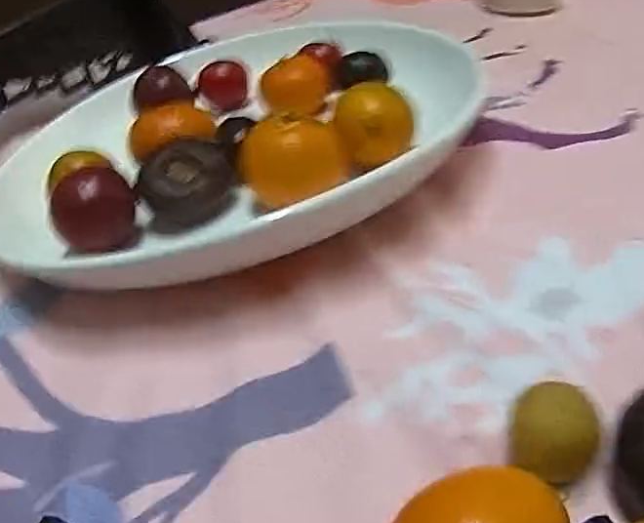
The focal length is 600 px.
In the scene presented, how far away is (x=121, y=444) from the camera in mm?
170

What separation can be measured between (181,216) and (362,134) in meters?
0.080

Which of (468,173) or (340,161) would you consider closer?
(340,161)

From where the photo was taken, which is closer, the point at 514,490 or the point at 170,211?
the point at 514,490

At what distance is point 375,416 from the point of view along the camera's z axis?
162 millimetres

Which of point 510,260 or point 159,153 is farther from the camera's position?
point 159,153

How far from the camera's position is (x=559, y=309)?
18.1 centimetres

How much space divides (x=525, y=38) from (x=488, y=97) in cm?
10.3

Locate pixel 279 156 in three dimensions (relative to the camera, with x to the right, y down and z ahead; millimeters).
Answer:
(-16, -39, 221)

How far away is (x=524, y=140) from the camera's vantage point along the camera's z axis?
0.883ft

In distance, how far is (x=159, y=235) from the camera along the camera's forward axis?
0.815 ft

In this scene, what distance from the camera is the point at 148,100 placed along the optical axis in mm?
328

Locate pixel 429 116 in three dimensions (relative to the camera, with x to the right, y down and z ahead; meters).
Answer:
(0.051, -0.070, 0.280)

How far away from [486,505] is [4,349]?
0.198 metres

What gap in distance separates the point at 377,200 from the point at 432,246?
0.096ft

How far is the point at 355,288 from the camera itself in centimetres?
20.5

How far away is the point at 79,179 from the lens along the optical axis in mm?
230
